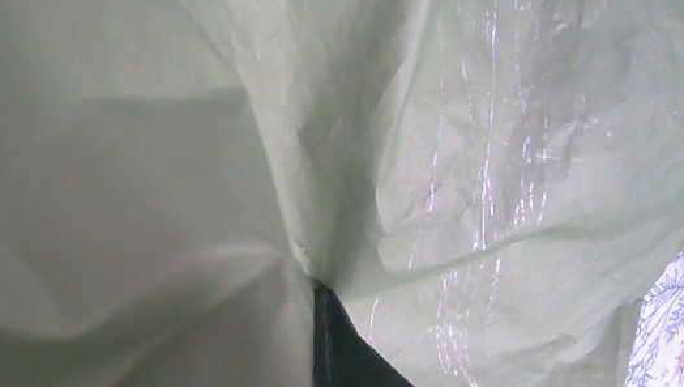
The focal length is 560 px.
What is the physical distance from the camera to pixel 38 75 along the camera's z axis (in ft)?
0.352

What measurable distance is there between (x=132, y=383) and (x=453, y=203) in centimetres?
10.0

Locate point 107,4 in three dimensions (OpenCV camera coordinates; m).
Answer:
(-0.046, -0.037, 0.111)

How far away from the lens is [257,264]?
0.457ft

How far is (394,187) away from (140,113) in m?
0.069

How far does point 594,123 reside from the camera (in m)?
0.199

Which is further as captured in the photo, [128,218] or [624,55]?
[624,55]

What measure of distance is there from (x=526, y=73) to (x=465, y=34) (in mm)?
29

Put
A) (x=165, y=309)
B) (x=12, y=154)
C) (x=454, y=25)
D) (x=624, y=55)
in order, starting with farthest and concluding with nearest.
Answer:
(x=624, y=55)
(x=454, y=25)
(x=165, y=309)
(x=12, y=154)

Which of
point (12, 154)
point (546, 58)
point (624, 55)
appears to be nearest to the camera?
point (12, 154)

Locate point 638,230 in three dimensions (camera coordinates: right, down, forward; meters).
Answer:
(0.123, 0.016, 0.234)

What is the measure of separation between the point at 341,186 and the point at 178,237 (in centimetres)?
4.4

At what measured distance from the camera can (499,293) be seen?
0.192 metres

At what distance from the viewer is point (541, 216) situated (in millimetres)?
192

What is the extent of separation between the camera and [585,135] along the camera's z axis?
0.197m

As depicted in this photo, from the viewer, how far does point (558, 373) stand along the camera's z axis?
0.748 ft

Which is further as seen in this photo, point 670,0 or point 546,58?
point 670,0

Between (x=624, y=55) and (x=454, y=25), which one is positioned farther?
(x=624, y=55)

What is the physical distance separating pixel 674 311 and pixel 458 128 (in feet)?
0.652

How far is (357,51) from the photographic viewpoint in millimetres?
141

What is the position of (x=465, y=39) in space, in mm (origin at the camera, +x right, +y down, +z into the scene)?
(34, -43, 160)

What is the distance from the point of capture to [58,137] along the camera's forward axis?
0.366 feet

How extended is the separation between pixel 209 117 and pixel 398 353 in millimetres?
96
